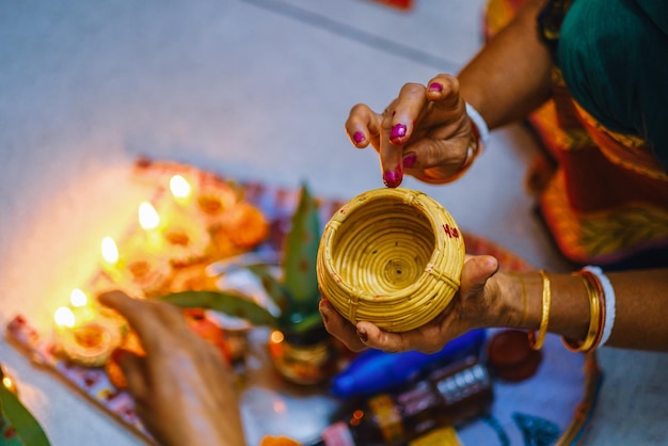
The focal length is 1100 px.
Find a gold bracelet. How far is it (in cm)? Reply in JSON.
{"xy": [593, 315], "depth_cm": 94.9}
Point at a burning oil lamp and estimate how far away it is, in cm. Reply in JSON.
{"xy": [85, 335], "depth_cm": 107.9}
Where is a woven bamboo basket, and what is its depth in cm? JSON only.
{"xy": [391, 258], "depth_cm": 92.8}
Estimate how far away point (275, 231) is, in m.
1.190
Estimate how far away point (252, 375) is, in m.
1.090
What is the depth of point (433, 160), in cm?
97.1
